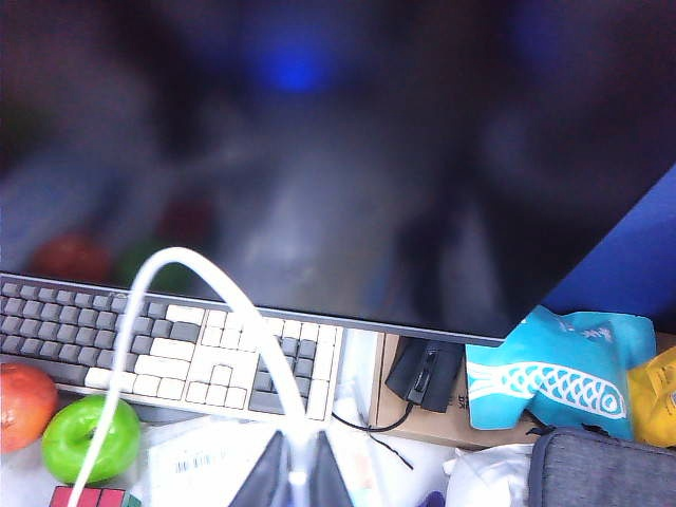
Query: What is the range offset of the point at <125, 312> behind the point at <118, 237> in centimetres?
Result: About 19.8 cm.
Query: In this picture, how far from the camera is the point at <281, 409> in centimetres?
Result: About 47.7 cm.
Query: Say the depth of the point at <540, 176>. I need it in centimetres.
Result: About 23.3 cm.
